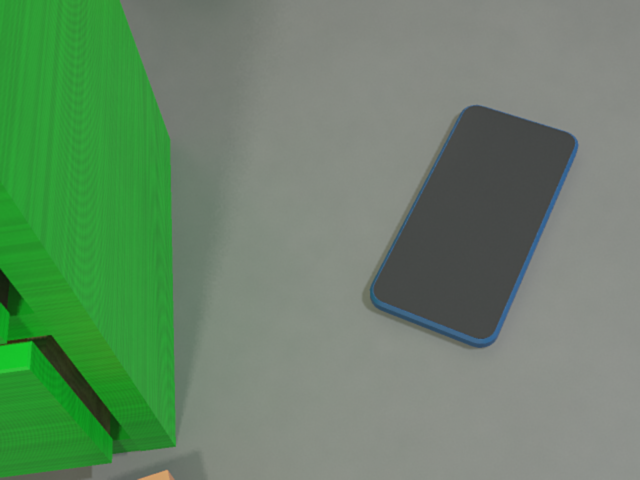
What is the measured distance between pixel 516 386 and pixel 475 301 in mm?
49

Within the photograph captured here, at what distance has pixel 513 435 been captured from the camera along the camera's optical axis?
0.446m

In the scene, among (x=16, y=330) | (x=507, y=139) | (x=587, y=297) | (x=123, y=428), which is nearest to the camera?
(x=16, y=330)

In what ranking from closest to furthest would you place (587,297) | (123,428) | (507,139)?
(123,428)
(587,297)
(507,139)

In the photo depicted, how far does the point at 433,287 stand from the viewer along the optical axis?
1.589 feet

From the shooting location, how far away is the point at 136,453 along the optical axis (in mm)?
458

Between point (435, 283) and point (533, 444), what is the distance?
3.85 inches

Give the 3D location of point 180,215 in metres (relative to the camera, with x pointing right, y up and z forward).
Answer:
(-0.083, 0.014, 0.534)

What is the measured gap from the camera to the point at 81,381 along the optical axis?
16.18 inches

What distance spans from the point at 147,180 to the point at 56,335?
14.8 centimetres

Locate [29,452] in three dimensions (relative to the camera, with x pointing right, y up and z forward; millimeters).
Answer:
(-133, -97, 413)

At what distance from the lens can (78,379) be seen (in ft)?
1.335

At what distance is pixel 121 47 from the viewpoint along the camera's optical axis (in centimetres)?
45.6

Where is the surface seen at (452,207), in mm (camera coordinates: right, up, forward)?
(75, 18, 510)

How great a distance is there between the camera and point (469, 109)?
1.794ft

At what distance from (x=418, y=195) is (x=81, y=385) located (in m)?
0.217

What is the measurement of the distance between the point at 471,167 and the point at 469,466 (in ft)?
0.573

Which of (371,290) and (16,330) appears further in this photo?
(371,290)

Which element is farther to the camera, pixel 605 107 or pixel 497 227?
pixel 605 107

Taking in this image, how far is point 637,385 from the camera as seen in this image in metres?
0.454

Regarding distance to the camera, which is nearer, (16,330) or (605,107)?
(16,330)

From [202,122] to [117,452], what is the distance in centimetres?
21.6

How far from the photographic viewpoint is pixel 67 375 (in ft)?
1.286
